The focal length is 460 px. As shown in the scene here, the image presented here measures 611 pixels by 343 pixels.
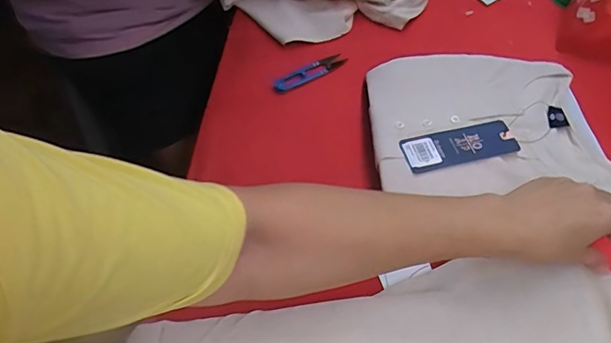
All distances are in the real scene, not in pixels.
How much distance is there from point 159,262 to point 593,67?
0.604 meters

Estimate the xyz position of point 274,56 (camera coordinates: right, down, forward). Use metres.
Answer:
(-0.038, -0.145, 0.596)

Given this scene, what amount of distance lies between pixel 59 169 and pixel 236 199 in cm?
10.7

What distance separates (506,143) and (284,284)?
0.293 meters

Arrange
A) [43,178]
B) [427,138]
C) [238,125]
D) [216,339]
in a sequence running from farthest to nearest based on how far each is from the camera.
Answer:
[238,125], [427,138], [216,339], [43,178]

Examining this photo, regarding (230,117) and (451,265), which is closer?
(451,265)

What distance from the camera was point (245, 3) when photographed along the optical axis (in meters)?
0.659

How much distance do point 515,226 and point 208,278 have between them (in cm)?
22.8

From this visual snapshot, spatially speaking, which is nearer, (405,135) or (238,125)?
(405,135)

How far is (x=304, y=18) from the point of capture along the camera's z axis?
63.0 centimetres

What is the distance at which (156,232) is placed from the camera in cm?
23.7

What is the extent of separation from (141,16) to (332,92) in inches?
14.84

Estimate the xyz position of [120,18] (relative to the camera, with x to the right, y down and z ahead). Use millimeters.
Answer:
(-285, -235, 749)

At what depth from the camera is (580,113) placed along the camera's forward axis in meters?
0.507

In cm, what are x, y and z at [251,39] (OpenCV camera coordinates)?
(-6.9, -17.0, 61.0)

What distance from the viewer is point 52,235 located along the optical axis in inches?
7.69

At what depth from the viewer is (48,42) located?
75.8 centimetres

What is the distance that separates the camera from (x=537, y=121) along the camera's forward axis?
0.496 metres

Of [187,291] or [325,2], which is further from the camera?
[325,2]

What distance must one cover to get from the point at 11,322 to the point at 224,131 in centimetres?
38.3

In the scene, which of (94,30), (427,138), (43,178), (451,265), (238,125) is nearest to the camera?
(43,178)

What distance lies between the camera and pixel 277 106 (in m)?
0.571

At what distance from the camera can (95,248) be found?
20.8 cm
